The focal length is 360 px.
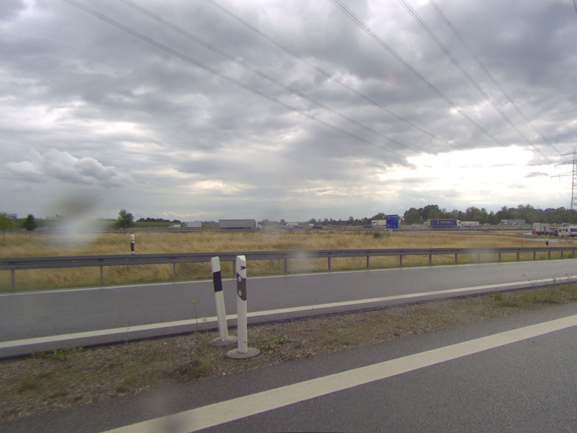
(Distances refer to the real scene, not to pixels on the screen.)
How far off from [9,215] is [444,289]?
8283cm

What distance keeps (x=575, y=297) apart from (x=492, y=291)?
1.49 m

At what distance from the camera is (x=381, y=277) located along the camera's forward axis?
417 inches

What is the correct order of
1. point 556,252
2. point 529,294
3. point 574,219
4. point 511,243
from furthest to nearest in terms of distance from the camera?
1. point 574,219
2. point 556,252
3. point 511,243
4. point 529,294

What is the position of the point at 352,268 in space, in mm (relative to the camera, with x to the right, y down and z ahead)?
(2462, 1897, 13278)

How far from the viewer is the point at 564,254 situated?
23441 millimetres

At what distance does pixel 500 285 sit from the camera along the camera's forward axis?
8769mm

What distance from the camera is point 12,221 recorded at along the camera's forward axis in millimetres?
71234

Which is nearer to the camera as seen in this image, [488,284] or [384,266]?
[488,284]

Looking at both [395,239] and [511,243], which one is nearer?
[511,243]

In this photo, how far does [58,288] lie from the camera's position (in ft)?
29.8

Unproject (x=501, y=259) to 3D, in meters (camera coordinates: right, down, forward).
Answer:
(11.19, 2.18, 17.92)

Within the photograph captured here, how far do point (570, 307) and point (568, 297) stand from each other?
129cm

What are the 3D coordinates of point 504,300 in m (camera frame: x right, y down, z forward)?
(4.27, 1.59, 6.73)

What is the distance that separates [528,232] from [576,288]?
74800 millimetres

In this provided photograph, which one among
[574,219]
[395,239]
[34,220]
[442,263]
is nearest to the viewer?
[442,263]

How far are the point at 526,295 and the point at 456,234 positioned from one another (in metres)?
69.8

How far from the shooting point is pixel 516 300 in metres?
6.67

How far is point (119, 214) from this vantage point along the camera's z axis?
81349 mm

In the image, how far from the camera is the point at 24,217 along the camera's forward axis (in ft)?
273

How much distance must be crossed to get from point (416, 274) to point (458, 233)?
66092 millimetres

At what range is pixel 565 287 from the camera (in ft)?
27.2

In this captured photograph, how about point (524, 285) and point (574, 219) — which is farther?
point (574, 219)
